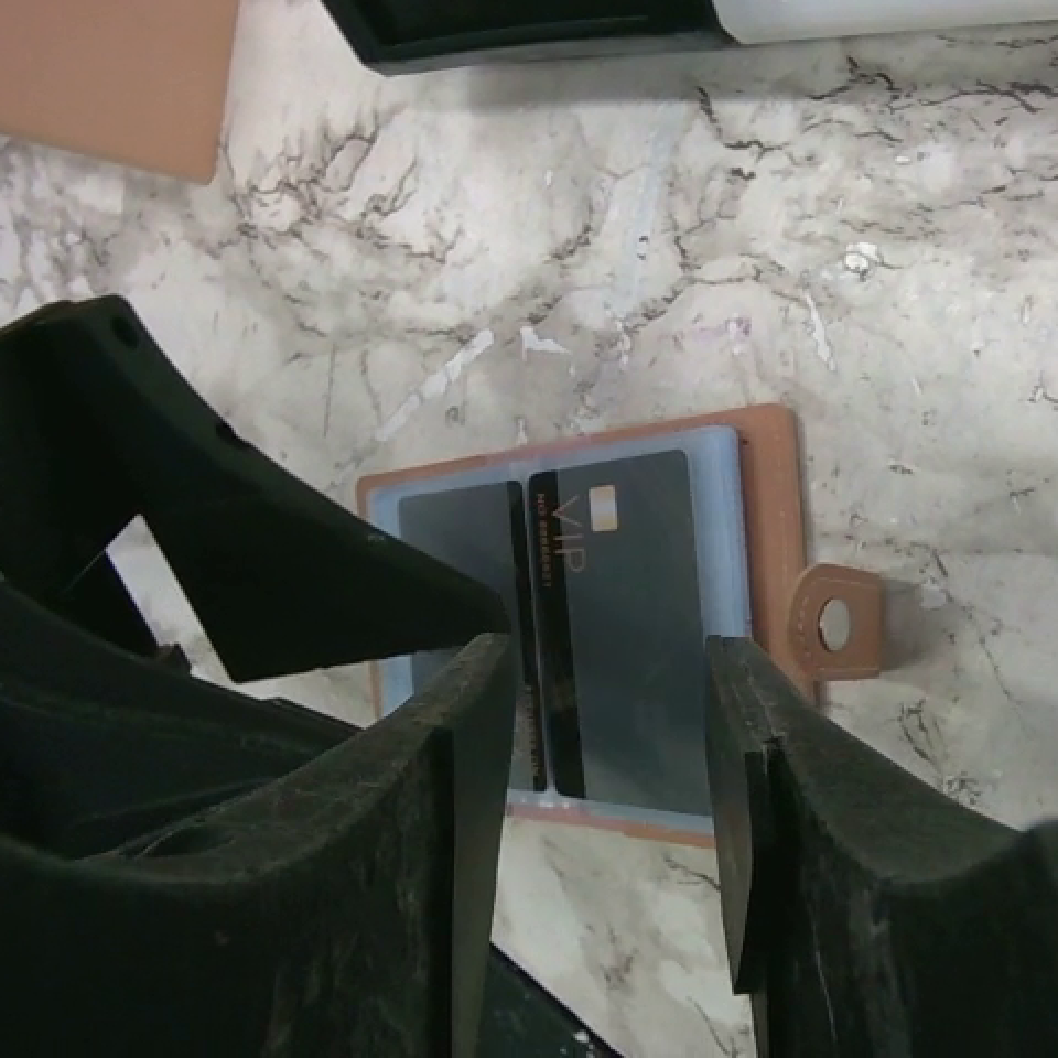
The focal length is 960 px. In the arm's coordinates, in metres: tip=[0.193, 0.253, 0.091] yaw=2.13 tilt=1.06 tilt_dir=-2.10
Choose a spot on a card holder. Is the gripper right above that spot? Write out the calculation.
Card holder: at (770, 521)
Going straight down, the gripper lands at: (801, 625)
Offset right in the image ≈ -0.018 m
Offset up in the image ≈ 0.022 m
Image right, in the arm's axes = (cos(yaw), sin(yaw)) = (cos(2.13), sin(2.13)) = (-0.531, 0.848)
Image up, in the arm's axes = (-sin(yaw), cos(yaw)) = (-0.848, -0.531)
Move = offset right × image right + offset up × image up = -0.018 × (-0.531, 0.848) + 0.022 × (-0.848, -0.531) = (-0.009, -0.027) m
New position = tip + move = (0.193, 0.253) + (-0.009, -0.027) = (0.184, 0.226) m
Distance to move = √((-0.009)² + (-0.027)²) = 0.028 m
Lined up (within 0.02 m)? 0.028 ≥ 0.02, so no
